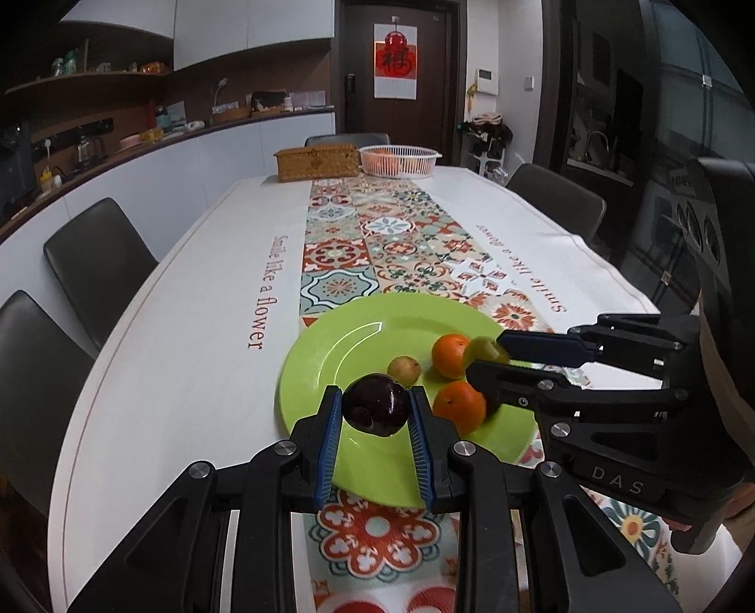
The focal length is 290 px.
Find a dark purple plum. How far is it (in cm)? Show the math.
Pixel: (376, 405)
Opposite edges: (351, 384), (401, 427)
Size in pixels = √((401 − 351)² + (427 − 384)²) = 66 px
Real size ≈ 2.7 cm
Depth = focal length × real size ÷ size in pixels = 290 × 2.7 ÷ 66 = 11.9 cm
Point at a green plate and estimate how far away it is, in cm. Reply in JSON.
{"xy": [355, 341], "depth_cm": 27.5}
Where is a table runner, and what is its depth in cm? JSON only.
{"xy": [376, 235], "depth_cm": 48.2}
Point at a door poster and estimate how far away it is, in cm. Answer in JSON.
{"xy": [402, 81], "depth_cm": 164.0}
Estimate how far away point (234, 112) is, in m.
1.335
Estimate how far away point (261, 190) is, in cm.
74.4
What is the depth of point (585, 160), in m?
1.880
